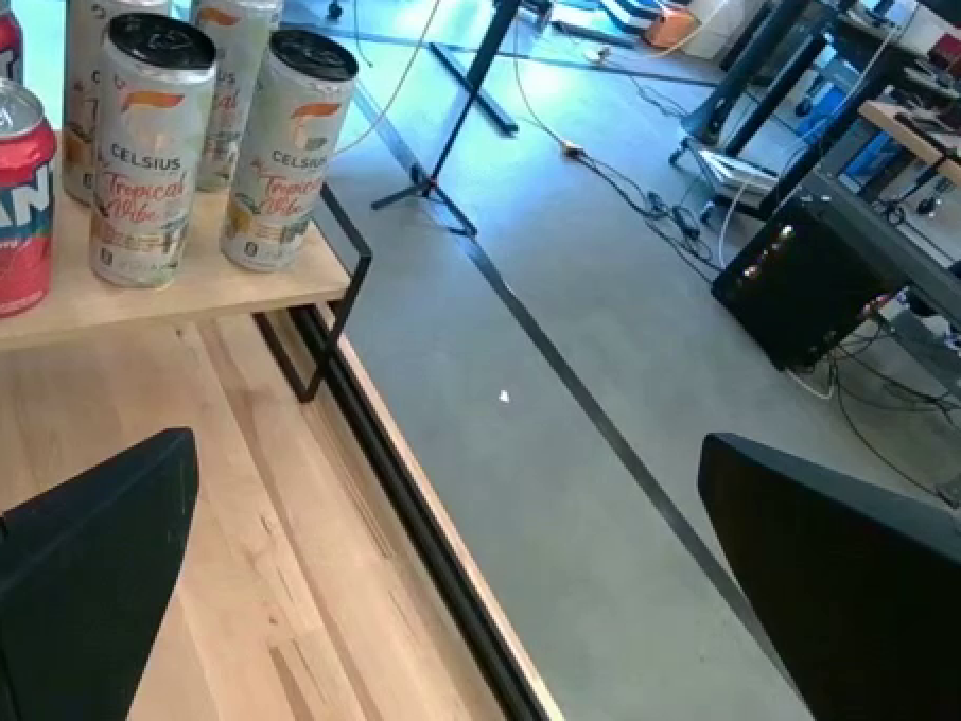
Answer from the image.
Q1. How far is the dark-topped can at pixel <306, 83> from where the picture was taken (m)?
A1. 0.388

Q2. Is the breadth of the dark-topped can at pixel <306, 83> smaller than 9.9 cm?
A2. Yep.

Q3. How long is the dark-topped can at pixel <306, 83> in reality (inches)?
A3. 6.3

